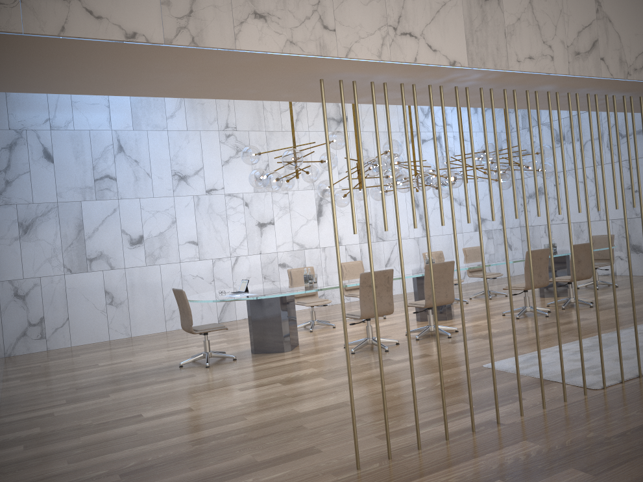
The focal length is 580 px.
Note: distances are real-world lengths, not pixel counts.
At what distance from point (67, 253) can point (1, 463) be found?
6.12m

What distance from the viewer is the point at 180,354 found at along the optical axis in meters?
8.21

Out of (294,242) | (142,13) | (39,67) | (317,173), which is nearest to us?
(142,13)

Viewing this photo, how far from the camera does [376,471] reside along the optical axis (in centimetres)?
354

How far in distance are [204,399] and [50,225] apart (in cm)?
578

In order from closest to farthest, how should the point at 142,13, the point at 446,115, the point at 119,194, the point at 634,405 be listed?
the point at 142,13 < the point at 634,405 < the point at 119,194 < the point at 446,115

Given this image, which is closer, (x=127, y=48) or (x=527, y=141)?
(x=127, y=48)

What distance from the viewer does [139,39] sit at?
2807mm

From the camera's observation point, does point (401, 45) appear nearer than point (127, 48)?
No

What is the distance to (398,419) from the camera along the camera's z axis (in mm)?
4481

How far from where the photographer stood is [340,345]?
773cm

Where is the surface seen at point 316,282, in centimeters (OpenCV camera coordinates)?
(-6, 59, 821)

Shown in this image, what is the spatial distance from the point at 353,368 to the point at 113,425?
252 cm

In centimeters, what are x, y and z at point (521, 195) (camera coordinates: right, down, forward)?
(522, -119, 1499)

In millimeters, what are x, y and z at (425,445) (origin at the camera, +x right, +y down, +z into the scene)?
(700, 1382, 3882)

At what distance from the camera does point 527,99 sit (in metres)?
4.44

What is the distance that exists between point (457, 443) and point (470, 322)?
15.9ft

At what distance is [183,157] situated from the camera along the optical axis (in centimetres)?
1098

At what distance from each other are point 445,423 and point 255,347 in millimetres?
4136

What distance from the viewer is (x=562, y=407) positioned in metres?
4.38

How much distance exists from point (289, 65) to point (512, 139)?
1288 centimetres

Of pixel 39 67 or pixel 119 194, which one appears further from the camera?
pixel 119 194

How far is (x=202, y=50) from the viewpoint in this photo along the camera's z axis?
3016 millimetres
